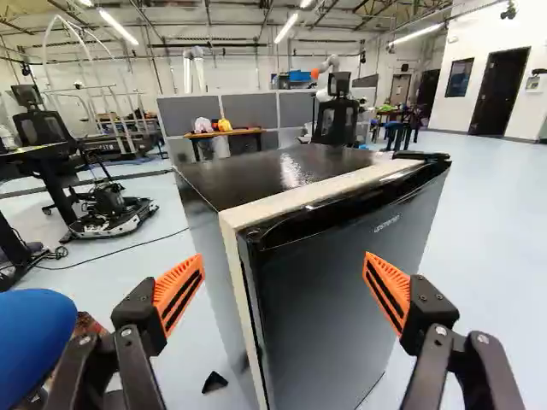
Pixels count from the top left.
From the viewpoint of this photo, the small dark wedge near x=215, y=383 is 0.736 meters away.
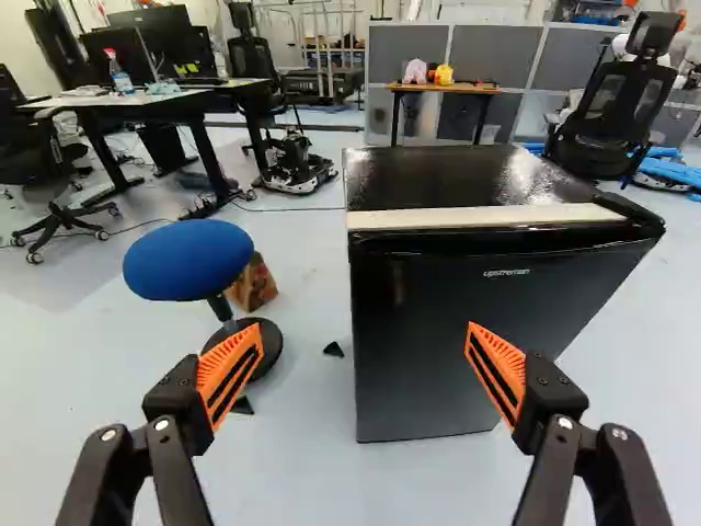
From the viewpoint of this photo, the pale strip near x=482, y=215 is 0.386 meters away.
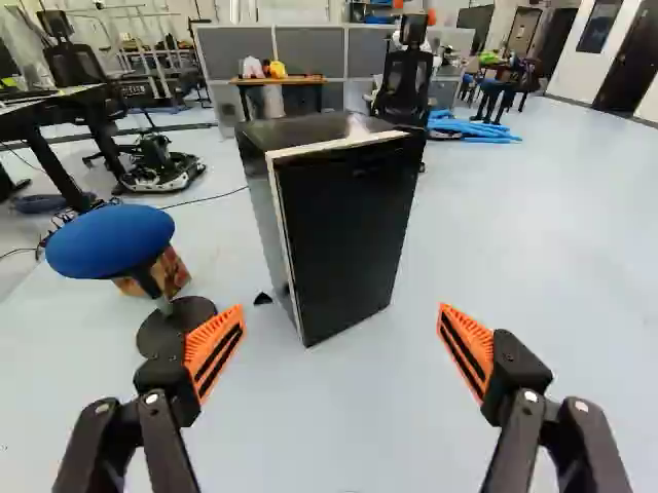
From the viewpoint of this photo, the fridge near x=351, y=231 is 0.752 meters away.
